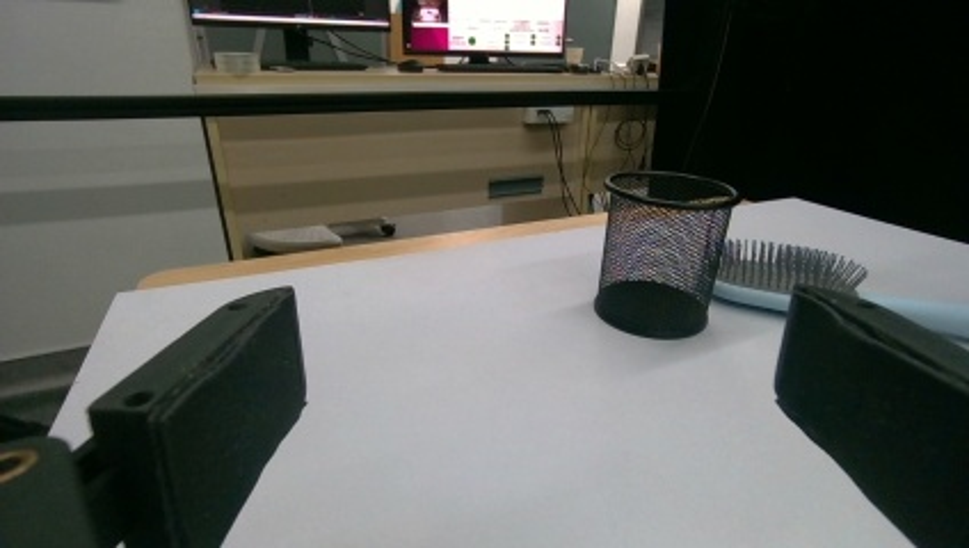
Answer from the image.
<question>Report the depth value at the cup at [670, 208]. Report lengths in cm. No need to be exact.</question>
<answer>Approximately 30 centimetres</answer>
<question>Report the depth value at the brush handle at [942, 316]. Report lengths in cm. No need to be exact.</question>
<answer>Approximately 36 centimetres</answer>
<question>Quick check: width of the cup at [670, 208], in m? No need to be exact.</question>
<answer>Approximately 0.07 metres</answer>
